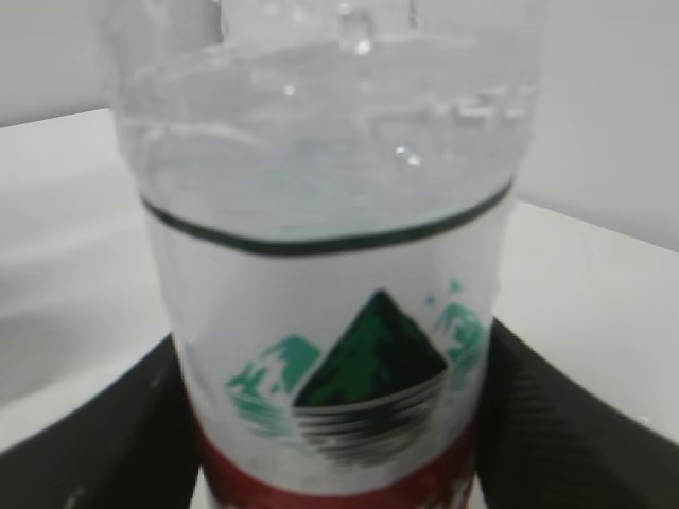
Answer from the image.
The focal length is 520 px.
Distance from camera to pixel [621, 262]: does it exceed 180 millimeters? Yes
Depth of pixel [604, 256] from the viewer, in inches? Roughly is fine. 11 inches
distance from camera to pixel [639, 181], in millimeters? 321 millimeters
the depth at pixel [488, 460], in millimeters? 100 millimeters
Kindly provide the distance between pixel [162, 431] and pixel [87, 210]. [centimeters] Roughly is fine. 35 centimeters
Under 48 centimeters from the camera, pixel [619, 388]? Yes
